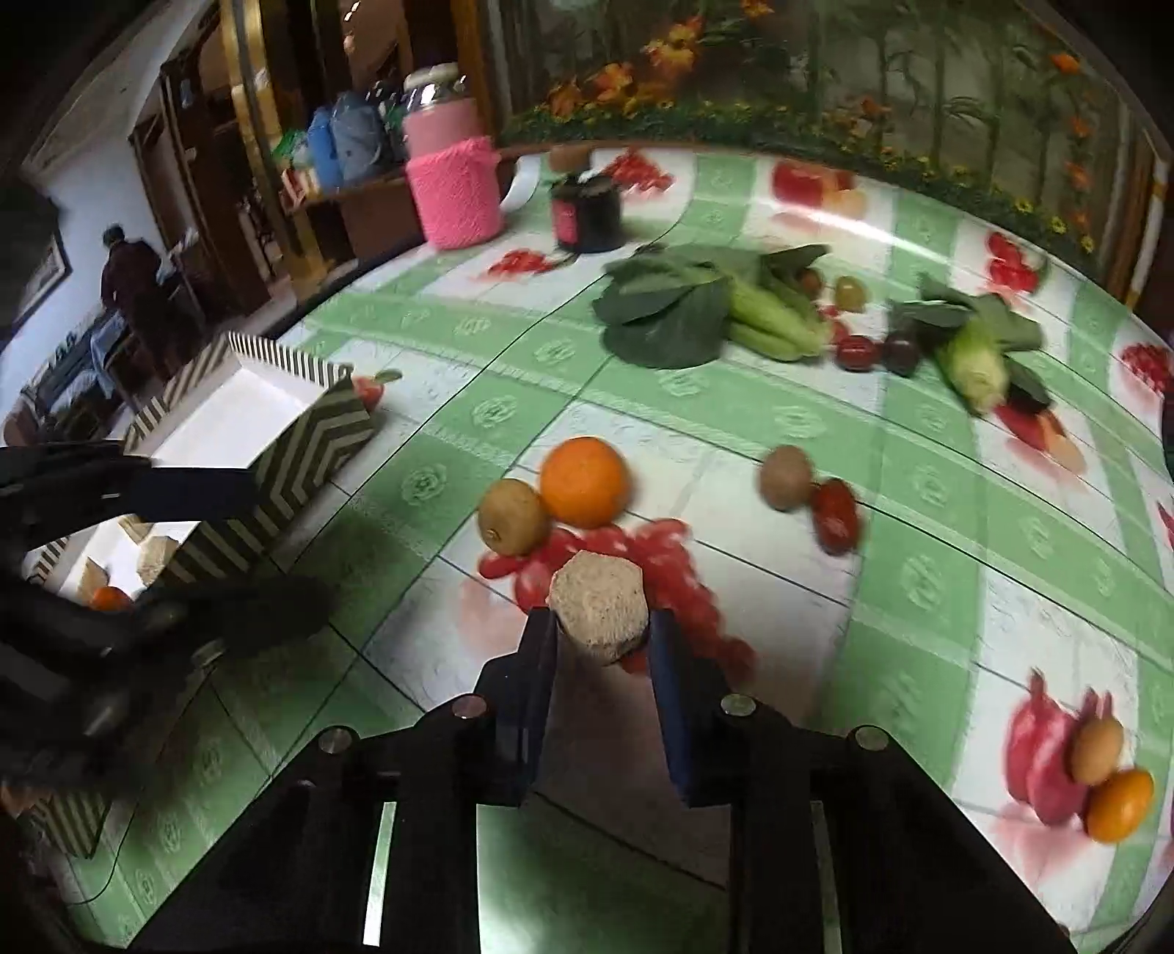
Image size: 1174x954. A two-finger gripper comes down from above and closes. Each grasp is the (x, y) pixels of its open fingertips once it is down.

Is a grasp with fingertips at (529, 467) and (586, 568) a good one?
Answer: Yes

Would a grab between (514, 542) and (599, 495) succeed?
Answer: No

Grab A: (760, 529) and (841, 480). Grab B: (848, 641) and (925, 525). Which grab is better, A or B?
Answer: A

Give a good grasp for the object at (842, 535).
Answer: [[766, 568], [856, 470]]

